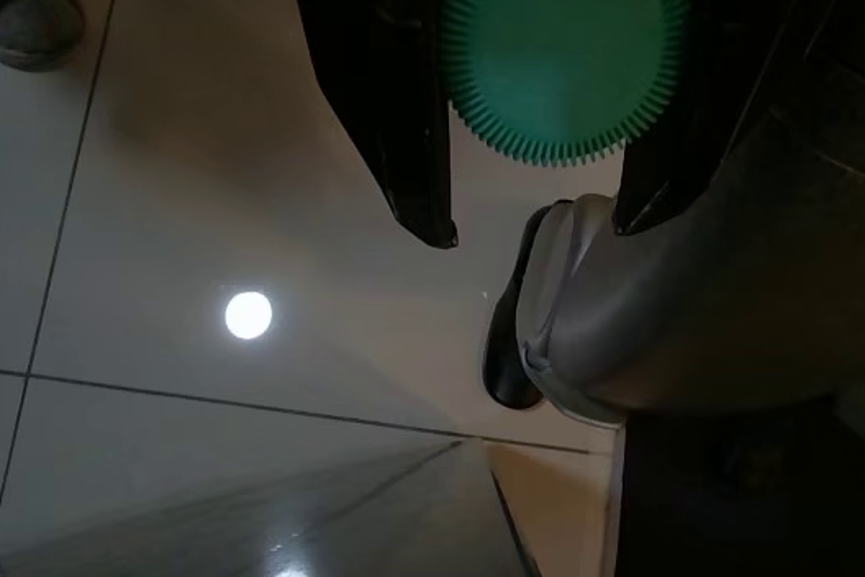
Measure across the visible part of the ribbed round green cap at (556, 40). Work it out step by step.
Real size ≈ 2.6 cm
Endpoints: (441, 40), (682, 40)
Size in the image = 682 − 441 = 241 px
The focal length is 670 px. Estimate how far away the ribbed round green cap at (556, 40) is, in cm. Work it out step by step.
Distance = focal length × real size ÷ size in the image = 670 × 2.6 ÷ 241 = 7.2 cm
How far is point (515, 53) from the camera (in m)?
0.073
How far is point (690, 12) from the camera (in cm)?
7.1
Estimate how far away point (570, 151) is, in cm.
8.0
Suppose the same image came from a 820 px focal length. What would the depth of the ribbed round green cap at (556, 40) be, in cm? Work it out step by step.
Distance = focal length × real size ÷ size in the image = 820 × 2.6 ÷ 241 = 8.8 cm
